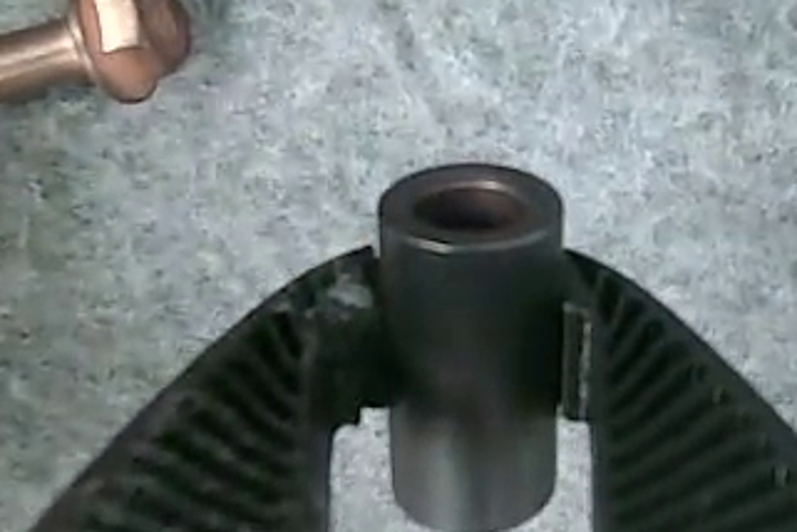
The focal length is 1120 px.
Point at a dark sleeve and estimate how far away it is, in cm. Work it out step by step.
Pixel: (475, 262)
Opposite edges: (391, 349), (562, 349)
Size in pixels = 562 − 391 = 171 px
True size ≈ 1.9 cm
Depth = focal length × true size / size in pixels = 1120 × 1.9 / 171 = 12.4 cm
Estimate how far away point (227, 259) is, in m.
0.184
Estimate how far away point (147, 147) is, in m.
0.178
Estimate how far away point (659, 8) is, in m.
0.168
